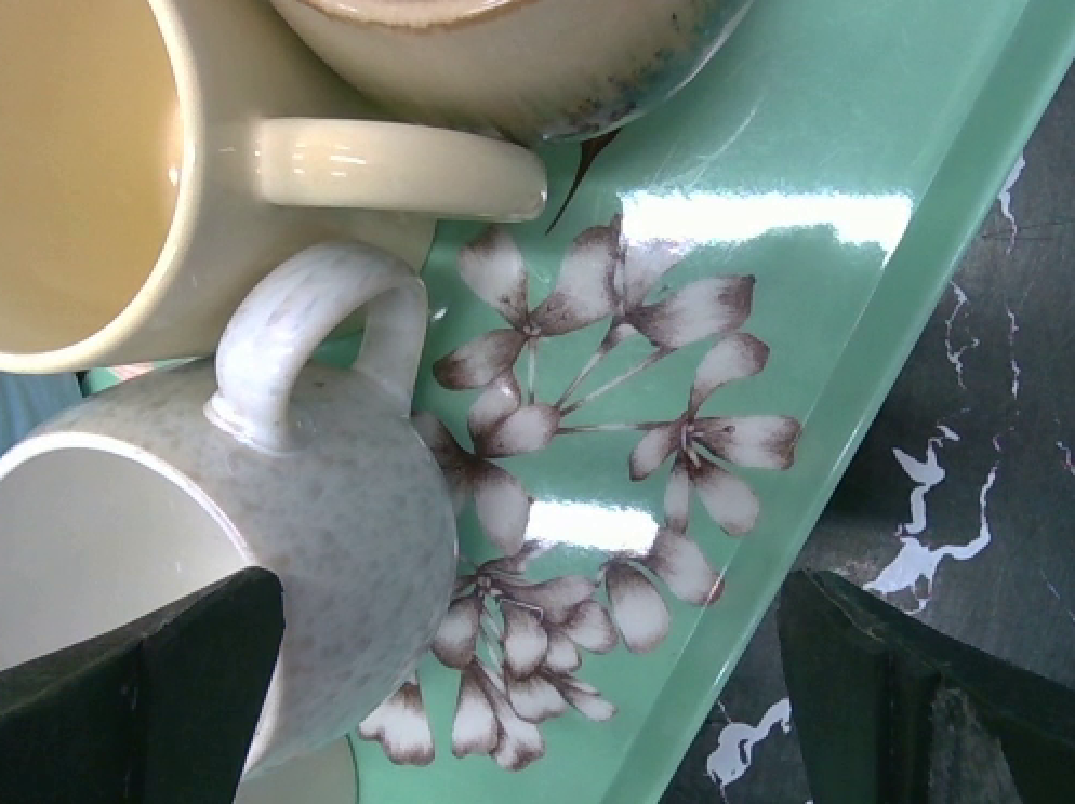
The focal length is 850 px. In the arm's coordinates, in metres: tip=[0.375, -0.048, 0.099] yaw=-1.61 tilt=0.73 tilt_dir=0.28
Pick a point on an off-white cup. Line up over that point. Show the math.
Off-white cup: at (251, 547)
Where the gripper would land: (618, 493)
Error right in the picture ≈ -0.048 m
Error up in the picture ≈ 0.005 m (measured in the arm's xy plane; from this camera angle, the point appears below the landing spot)
Picture right, in the arm's axes = (cos(yaw), sin(yaw)) = (cos(-1.61), sin(-1.61)) = (-0.039, -0.999)
Picture up, in the arm's axes = (-sin(yaw), cos(yaw)) = (0.999, -0.039)
Move = error right × picture right + error up × picture up = -0.048 × (-0.039, -0.999) + 0.005 × (0.999, -0.039) = (0.007, 0.048) m
Target = tip + move = (0.375, -0.048) + (0.007, 0.048) = (0.382, 0.000) m
Distance to move = √(0.007² + 0.048²) = 0.049 m
Already lined up (within 0.02 m)? 0.049 ≥ 0.02, so no
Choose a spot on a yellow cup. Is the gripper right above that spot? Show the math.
Yellow cup: at (33, 156)
Where the gripper would land: (618, 493)
Error right in the picture ≈ -0.121 m
Error up in the picture ≈ 0.080 m
Picture right, in the arm's axes = (cos(yaw), sin(yaw)) = (cos(-1.61), sin(-1.61)) = (-0.039, -0.999)
Picture up, in the arm's axes = (-sin(yaw), cos(yaw)) = (0.999, -0.039)
Move = error right × picture right + error up × picture up = -0.121 × (-0.039, -0.999) + 0.080 × (0.999, -0.039) = (0.085, 0.118) m
Target = tip + move = (0.375, -0.048) + (0.085, 0.118) = (0.460, 0.070) m
Distance to move = √(0.085² + 0.118²) = 0.145 m
Lined up (within 0.02 m)? 0.145 ≥ 0.02, so no
